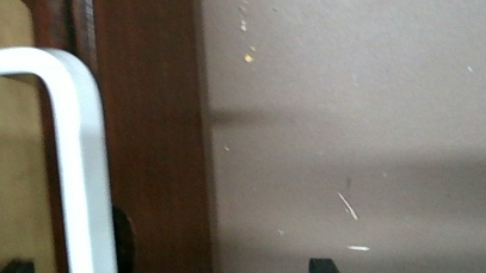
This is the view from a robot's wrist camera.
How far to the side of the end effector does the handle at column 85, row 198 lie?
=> 2.3 cm to the left, more or less.
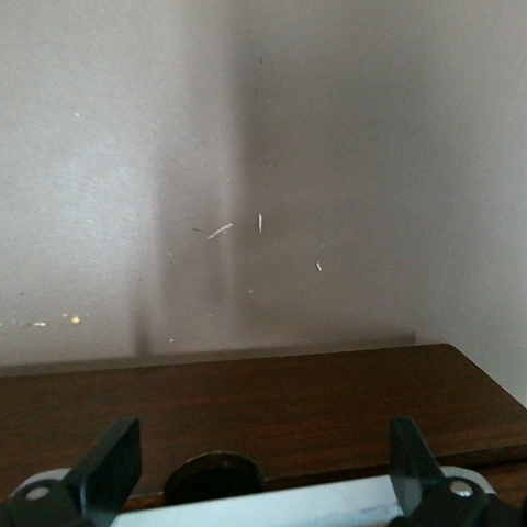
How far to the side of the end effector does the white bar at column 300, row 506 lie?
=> 1.3 cm to the right, more or less.
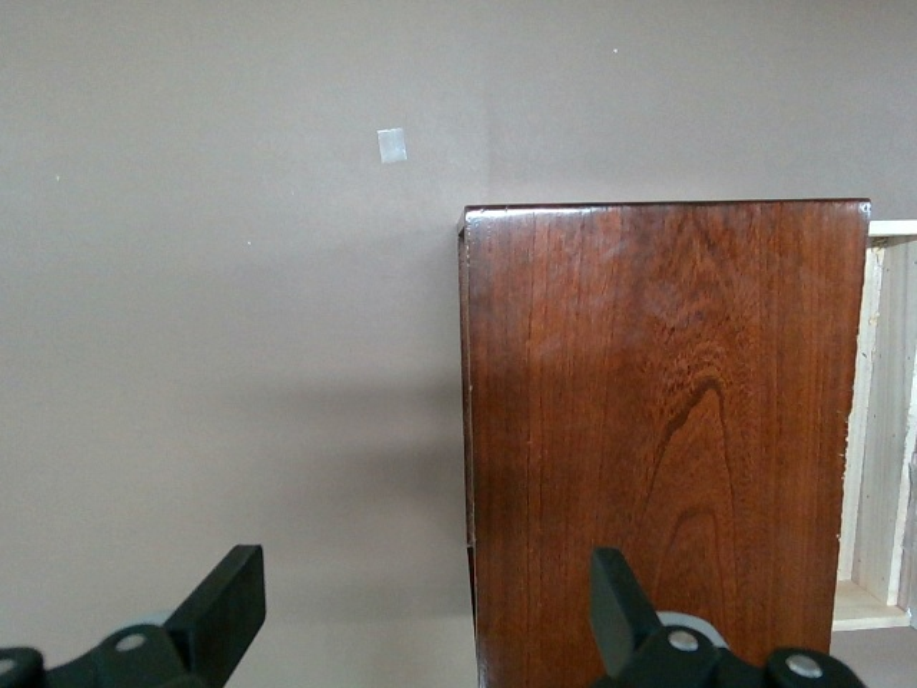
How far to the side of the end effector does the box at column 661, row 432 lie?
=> 13.9 cm to the right, more or less.
